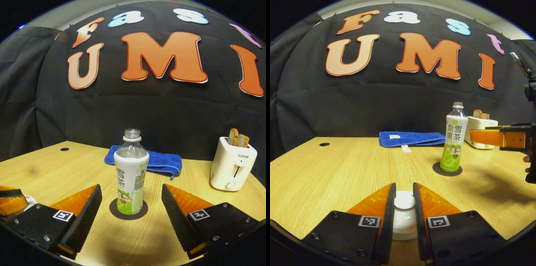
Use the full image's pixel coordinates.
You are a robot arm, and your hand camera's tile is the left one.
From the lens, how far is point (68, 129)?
671mm

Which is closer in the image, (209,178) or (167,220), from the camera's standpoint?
(167,220)

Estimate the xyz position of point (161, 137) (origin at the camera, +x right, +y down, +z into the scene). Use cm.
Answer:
(11.8, 2.1, 48.6)

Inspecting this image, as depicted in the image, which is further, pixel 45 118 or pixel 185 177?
pixel 45 118

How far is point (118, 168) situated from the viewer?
0.177 meters

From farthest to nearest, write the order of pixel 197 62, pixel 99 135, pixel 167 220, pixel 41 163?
pixel 99 135
pixel 41 163
pixel 197 62
pixel 167 220

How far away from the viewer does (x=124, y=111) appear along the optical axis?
1.669 feet

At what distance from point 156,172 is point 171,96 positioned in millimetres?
321

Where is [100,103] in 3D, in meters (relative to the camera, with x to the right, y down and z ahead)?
(-0.152, -0.160, 0.539)

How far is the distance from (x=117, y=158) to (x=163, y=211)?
0.192 metres

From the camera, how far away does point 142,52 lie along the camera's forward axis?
39.5cm

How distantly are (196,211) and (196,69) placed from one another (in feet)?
1.559

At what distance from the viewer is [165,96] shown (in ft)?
1.394

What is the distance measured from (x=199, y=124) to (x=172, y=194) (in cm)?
38.4

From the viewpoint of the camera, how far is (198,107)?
389mm

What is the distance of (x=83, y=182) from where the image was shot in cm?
31.6

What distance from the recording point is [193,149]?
45.4 centimetres

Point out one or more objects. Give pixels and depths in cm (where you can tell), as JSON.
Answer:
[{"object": "dark round coaster", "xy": [114, 209], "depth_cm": 21.5}, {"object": "blue cloth", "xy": [158, 160], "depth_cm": 41.2}, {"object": "desk", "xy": [70, 166], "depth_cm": 40.5}, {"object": "white toaster", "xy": [232, 166]}, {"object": "water bottle", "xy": [131, 174]}]
